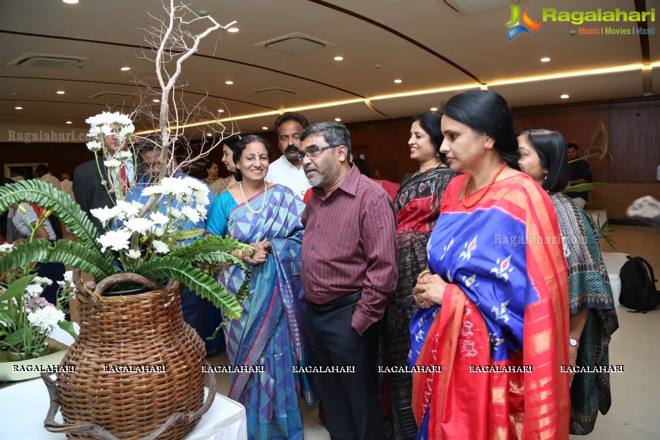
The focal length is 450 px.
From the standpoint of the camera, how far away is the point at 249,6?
5.12 meters

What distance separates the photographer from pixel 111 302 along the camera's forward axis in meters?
0.89

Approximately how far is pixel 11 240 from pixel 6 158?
1584 centimetres

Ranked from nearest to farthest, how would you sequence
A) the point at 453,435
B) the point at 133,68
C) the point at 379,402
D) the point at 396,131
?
1. the point at 453,435
2. the point at 379,402
3. the point at 133,68
4. the point at 396,131

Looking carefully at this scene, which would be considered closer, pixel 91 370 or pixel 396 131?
pixel 91 370

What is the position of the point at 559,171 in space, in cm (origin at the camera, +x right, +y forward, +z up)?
(98, 190, 21)

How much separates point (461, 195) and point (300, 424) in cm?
152

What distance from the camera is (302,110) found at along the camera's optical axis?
1249 cm

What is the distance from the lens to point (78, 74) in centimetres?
805

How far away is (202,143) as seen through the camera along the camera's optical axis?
1.18 meters

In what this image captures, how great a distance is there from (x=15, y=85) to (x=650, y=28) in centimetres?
1085

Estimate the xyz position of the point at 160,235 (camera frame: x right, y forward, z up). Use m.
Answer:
(-0.39, 1.04, -0.04)

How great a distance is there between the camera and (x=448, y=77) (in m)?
8.92

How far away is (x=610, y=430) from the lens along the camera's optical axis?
7.73ft

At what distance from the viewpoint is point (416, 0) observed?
5023 millimetres

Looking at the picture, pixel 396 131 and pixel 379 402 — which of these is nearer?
pixel 379 402

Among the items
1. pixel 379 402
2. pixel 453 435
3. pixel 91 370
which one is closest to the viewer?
pixel 91 370

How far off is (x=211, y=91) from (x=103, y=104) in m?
2.88

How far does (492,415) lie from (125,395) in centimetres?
102

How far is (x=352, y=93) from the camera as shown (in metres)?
10.7

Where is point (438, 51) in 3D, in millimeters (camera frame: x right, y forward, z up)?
(1727, 7105, 2678)

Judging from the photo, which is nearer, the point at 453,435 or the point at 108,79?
the point at 453,435

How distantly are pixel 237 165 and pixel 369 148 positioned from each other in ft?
41.4
